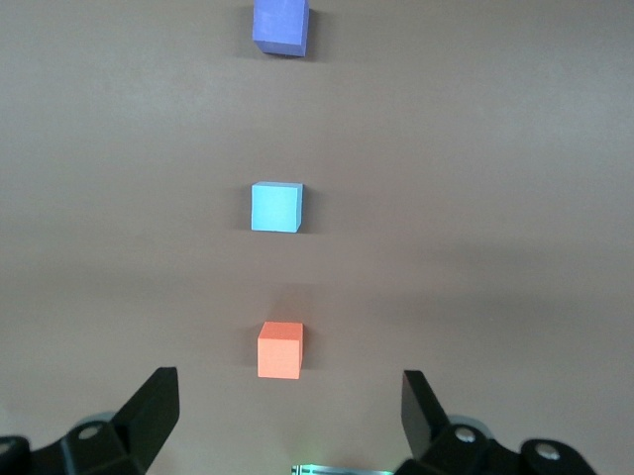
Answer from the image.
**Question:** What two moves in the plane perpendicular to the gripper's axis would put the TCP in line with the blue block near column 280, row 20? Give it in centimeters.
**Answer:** Left 3.2 cm, then up 28.4 cm.

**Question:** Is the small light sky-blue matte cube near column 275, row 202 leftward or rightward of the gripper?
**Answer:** Left.

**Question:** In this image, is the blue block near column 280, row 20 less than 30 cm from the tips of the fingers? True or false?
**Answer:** False.

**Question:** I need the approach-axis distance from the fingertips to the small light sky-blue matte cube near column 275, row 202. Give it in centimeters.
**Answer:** Approximately 34.1 cm.

